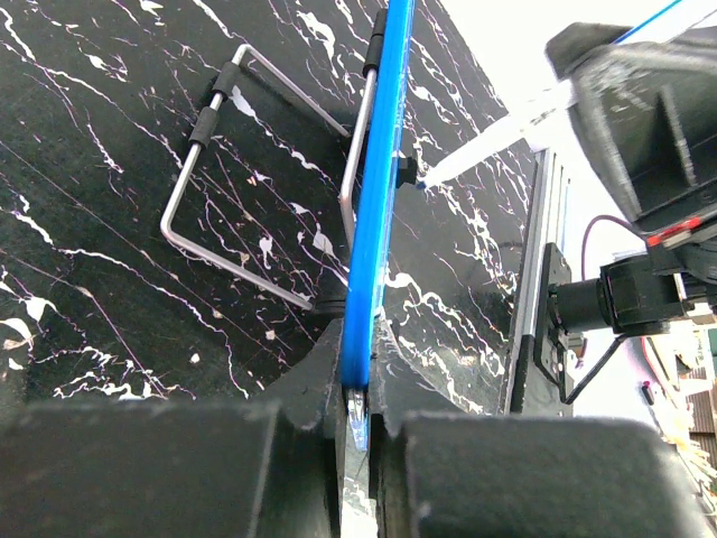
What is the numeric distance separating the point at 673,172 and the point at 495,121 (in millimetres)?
453

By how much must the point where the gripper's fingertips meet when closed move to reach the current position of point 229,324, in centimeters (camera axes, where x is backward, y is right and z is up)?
(-9.8, -7.2, -1.0)

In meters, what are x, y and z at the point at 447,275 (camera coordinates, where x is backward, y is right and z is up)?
(-0.420, 0.084, -0.002)

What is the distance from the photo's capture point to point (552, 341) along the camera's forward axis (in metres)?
0.53

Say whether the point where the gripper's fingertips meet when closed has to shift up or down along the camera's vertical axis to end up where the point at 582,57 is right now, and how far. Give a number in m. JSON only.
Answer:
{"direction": "up", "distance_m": 0.087}

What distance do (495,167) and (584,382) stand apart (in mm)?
285

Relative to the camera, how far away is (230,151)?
274mm

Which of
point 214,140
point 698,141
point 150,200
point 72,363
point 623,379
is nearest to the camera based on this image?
point 698,141

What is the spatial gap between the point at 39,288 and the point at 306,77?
0.24 m

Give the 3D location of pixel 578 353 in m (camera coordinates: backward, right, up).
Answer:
(-0.592, 0.298, -0.110)

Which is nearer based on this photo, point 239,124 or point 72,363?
point 72,363

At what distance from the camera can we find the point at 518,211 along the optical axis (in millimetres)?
577

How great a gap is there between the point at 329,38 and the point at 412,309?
0.24 m

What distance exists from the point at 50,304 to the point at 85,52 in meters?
0.13

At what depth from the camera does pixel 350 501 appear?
0.913 ft

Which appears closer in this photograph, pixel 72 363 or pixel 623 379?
pixel 72 363

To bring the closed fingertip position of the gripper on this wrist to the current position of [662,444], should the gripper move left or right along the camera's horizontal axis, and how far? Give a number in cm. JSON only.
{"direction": "right", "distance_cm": 2.5}

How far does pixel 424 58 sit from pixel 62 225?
0.42 metres

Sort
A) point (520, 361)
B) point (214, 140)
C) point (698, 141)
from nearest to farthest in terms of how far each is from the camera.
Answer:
point (698, 141), point (214, 140), point (520, 361)

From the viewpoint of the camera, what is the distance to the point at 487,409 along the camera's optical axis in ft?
1.37

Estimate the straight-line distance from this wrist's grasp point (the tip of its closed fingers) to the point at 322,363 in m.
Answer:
0.04

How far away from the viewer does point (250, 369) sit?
0.25 metres

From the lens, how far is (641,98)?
146 millimetres

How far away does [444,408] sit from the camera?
81mm

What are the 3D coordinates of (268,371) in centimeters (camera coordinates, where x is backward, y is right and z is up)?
(-25.8, -5.4, -5.8)

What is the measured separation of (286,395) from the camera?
8.4 centimetres

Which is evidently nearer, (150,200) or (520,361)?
(150,200)
